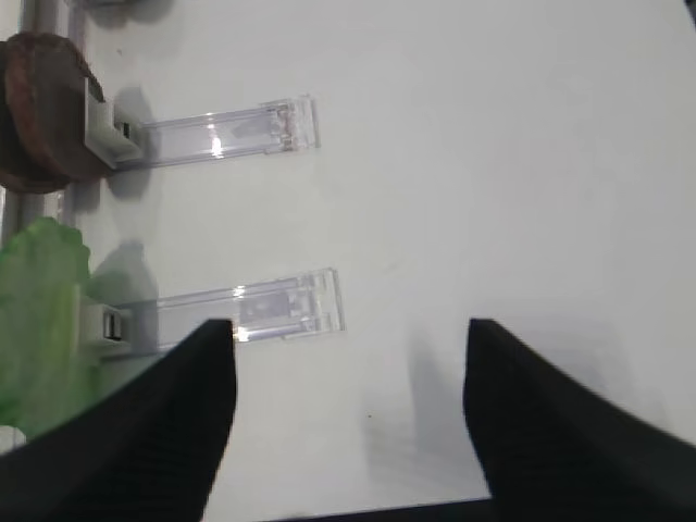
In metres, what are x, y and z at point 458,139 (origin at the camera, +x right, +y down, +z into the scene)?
(0.071, -0.069, 0.353)

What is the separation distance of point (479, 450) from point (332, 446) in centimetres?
20.3

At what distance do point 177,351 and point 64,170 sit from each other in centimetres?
24.5

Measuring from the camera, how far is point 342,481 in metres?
0.294

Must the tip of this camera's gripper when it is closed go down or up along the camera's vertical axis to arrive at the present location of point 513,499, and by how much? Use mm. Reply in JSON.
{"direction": "down", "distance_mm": 19}

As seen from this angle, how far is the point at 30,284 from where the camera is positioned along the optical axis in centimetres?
25.7

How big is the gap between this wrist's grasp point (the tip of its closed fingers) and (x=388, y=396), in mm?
194

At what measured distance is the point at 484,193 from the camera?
34.0 centimetres

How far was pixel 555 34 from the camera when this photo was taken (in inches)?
14.72

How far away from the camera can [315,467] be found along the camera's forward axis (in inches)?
11.68

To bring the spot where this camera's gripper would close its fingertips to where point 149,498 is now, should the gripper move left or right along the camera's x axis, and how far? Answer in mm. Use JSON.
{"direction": "left", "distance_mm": 27}

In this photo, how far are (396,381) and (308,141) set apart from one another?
167 mm

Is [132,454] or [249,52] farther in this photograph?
[249,52]

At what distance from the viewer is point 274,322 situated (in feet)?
1.057

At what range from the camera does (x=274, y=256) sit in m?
0.336

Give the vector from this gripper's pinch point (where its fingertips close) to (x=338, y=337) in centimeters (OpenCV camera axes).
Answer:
(-0.7, 3.1, 19.5)

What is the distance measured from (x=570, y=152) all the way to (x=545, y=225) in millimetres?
54

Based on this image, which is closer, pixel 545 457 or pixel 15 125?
pixel 545 457

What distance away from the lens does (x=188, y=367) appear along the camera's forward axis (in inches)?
3.68

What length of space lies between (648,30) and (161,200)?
0.352 m

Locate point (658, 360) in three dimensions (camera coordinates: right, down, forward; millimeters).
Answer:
(173, 66, 302)

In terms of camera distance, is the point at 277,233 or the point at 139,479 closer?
the point at 139,479

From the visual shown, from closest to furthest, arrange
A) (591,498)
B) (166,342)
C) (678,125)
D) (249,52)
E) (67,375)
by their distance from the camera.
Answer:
(591,498), (67,375), (166,342), (678,125), (249,52)

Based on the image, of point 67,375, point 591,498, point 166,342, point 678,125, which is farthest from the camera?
point 678,125

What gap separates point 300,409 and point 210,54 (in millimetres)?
257

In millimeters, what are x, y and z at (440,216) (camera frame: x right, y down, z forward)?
(57, -17, 336)

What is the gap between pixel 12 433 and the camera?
0.307 meters
